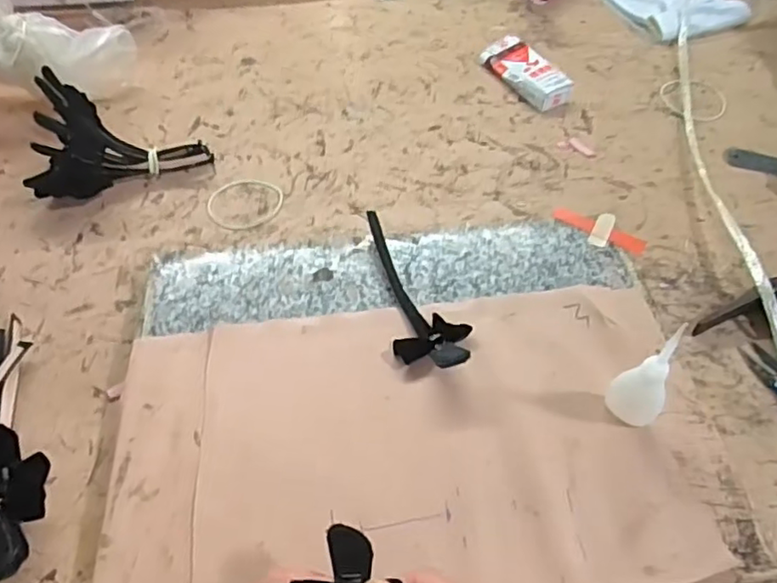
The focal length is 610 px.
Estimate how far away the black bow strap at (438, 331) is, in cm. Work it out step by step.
Endpoints: (366, 212), (468, 334)
True size ≈ 12.4 cm
Size in pixels = sqrt((468 - 366)^2 + (334 - 212)^2) = 159 px
Distance from the camera = focal length * true size / size in pixels = 610 * 12.4 / 159 = 47.6 cm
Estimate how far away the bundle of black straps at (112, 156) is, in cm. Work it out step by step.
Endpoints: (36, 77), (213, 164)
True size ≈ 18.6 cm
Size in pixels = sqrt((213 - 36)^2 + (164 - 77)^2) = 197 px
Distance from the camera = focal length * true size / size in pixels = 610 * 18.6 / 197 = 57.6 cm
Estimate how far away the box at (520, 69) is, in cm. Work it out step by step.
Endpoints: (492, 43), (566, 103)
True size ≈ 10.6 cm
Size in pixels = sqrt((566 - 492)^2 + (103 - 43)^2) = 95 px
Distance from the camera = focal length * true size / size in pixels = 610 * 10.6 / 95 = 68.1 cm
